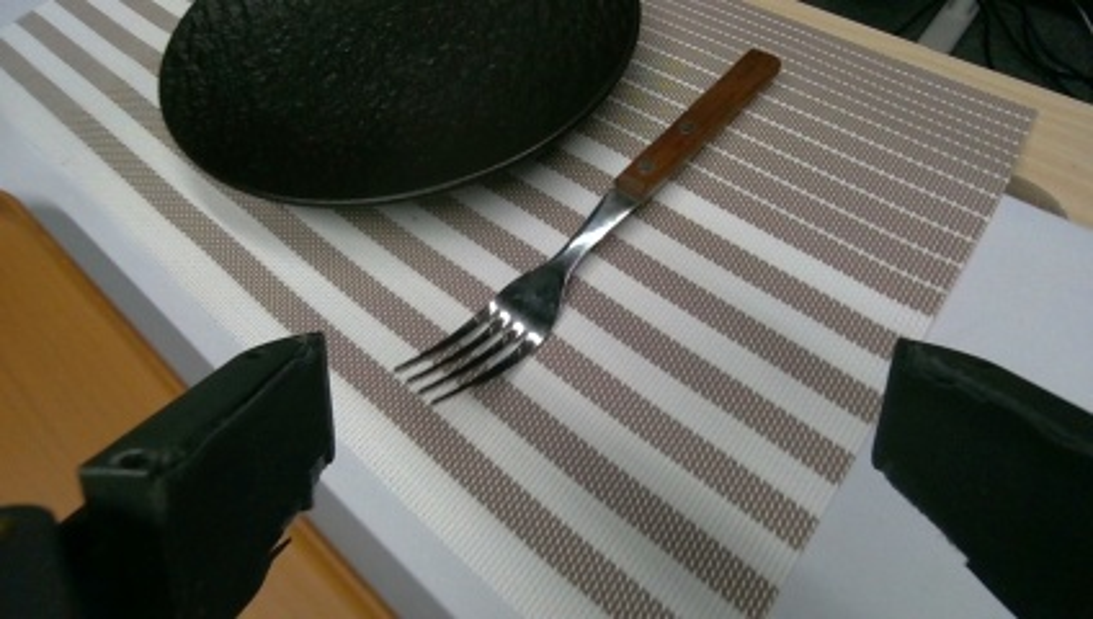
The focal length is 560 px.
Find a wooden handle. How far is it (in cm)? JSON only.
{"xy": [712, 112], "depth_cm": 22.4}
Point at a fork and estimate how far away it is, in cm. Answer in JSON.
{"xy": [503, 334], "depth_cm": 19.2}
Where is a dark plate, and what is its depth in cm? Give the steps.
Pixel: (344, 101)
Endpoints: (161, 103), (596, 103)
Size in the image = 596 - 161 = 435 px
True size ~ 18.0 cm
Depth = focal length * true size / size in the image = 560 * 18.0 / 435 = 23.2 cm
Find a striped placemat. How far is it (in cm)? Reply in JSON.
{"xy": [619, 483], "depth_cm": 16.6}
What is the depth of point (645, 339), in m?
0.188
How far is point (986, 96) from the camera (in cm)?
25.2
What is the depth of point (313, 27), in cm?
27.0
